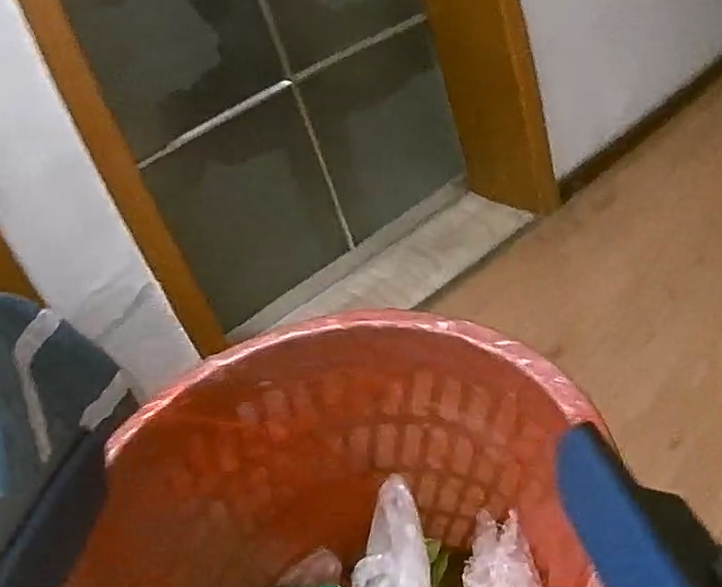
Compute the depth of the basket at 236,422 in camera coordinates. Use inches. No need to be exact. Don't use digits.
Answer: fifteen inches
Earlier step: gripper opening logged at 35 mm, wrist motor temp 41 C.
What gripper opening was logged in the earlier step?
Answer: 35 mm
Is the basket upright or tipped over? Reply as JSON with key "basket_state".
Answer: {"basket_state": "upright"}
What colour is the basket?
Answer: The basket is reddish-orange.
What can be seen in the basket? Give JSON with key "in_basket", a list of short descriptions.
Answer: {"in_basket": ["whitish crumpled plastic", "a bit of something green"]}
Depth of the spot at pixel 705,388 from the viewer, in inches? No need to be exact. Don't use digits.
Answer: forty-three inches
